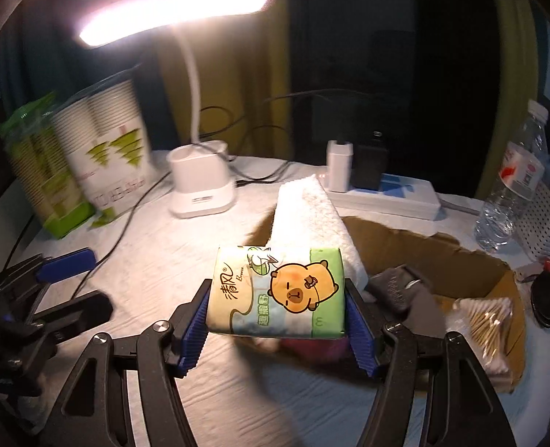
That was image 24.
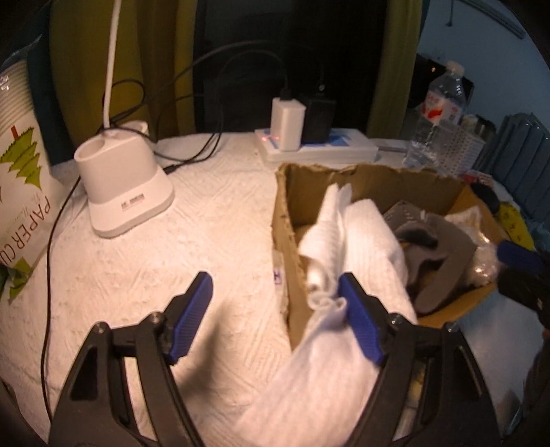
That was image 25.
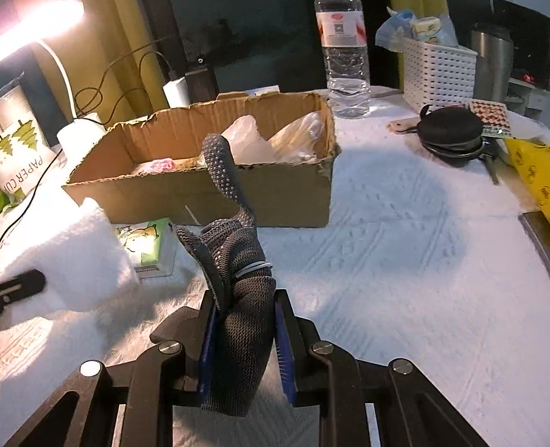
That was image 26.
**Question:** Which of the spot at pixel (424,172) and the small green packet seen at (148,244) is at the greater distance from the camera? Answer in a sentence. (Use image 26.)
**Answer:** From the camera's viewpoint, the farther of the spot at pixel (424,172) and the small green packet seen at (148,244) is the spot at pixel (424,172).

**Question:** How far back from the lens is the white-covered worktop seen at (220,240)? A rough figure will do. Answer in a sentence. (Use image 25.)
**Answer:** The distance from the camera to the white-covered worktop seen at (220,240) is 180 millimeters.

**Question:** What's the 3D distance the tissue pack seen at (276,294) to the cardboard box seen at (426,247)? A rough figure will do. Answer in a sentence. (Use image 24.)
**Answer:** The distance separating the tissue pack seen at (276,294) and the cardboard box seen at (426,247) is roughly 148 millimeters.

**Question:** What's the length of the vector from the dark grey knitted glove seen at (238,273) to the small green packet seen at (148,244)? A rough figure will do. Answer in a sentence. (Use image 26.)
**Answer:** In the real scene, the dark grey knitted glove seen at (238,273) and the small green packet seen at (148,244) are separated by 102 millimeters, point to point.

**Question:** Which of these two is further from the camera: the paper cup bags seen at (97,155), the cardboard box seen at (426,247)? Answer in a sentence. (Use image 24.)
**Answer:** From the camera's viewpoint, the farther of the paper cup bags seen at (97,155) and the cardboard box seen at (426,247) is the paper cup bags.

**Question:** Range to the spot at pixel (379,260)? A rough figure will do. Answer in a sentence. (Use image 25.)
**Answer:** The photo places the spot at pixel (379,260) at a depth of 110 millimeters.

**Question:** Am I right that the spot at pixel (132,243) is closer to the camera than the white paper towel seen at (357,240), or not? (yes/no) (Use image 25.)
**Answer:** no

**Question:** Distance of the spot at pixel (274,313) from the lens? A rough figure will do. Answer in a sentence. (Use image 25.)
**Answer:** By my estimate, the spot at pixel (274,313) is 143 millimeters from the camera.

